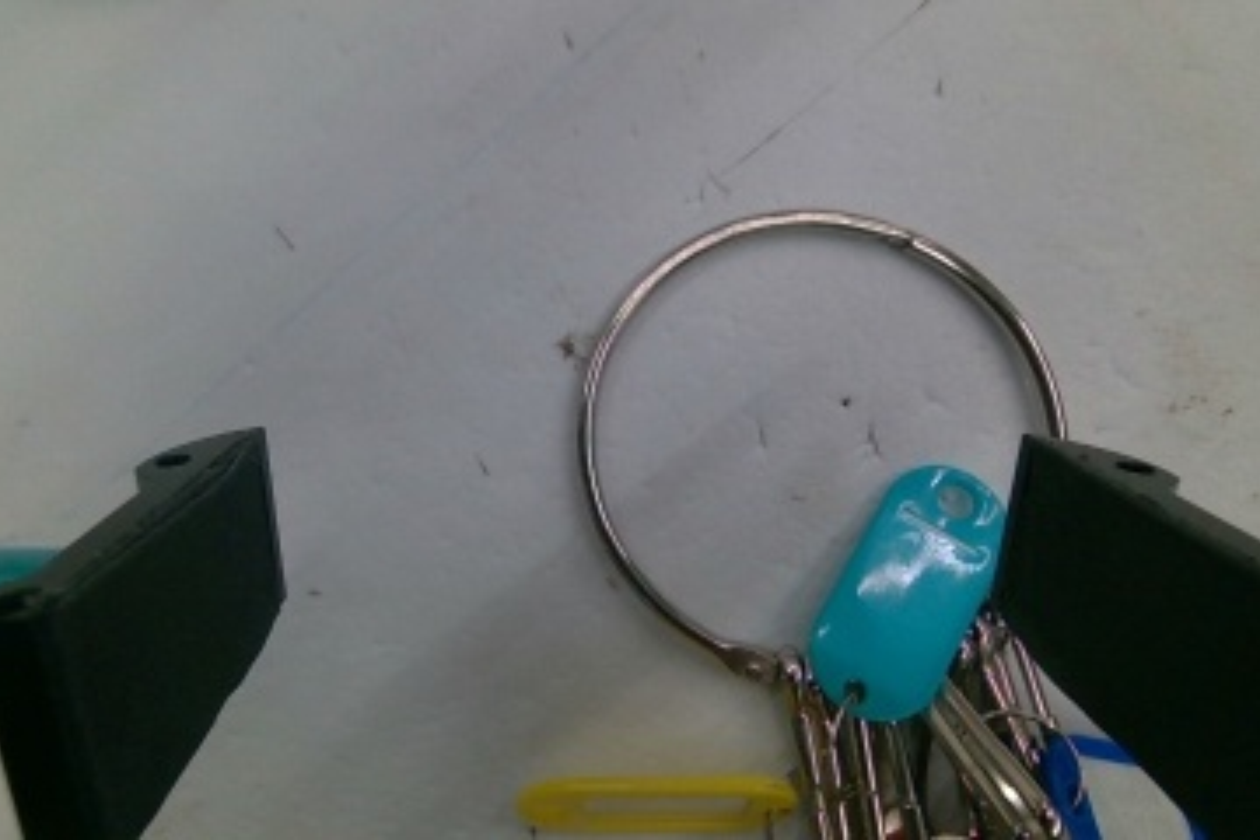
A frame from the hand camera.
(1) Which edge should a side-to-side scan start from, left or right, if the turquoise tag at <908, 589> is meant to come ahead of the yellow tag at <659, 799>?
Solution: Right.
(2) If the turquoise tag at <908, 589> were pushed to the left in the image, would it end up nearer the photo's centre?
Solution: Yes.
